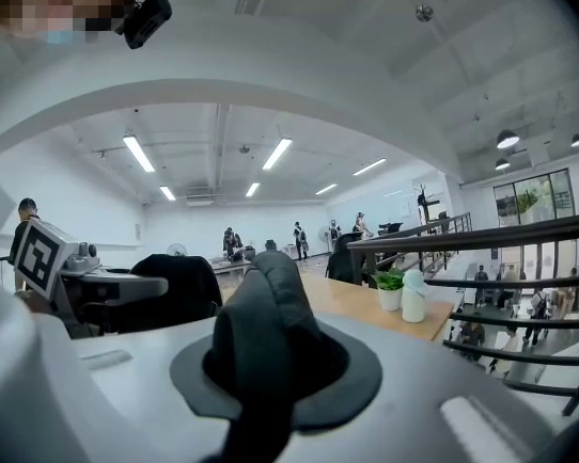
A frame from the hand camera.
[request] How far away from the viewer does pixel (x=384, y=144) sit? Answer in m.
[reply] Estimated at 4.652 meters.
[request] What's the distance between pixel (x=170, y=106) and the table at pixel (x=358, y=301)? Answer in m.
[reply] It comes to 3.558 meters.
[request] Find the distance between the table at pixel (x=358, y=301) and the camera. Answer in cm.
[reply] About 80.4 centimeters from the camera.
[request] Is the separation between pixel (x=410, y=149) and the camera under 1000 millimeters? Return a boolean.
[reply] false
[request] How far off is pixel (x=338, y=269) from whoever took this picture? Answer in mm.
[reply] Roughly 1450 millimeters from the viewpoint.
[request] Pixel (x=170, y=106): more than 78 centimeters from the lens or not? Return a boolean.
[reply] true
